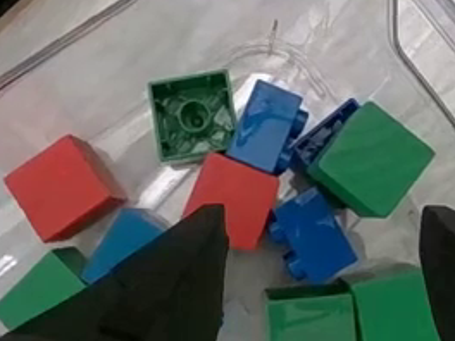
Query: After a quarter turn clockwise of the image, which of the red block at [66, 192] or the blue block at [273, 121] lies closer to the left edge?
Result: The red block
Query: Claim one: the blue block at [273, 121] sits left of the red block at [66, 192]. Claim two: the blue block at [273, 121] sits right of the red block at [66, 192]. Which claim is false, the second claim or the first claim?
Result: The first claim
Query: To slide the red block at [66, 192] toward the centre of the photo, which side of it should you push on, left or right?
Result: Left
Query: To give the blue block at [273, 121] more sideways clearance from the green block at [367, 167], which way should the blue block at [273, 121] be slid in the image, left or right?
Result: Left
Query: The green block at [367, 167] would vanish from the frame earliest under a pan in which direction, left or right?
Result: Left
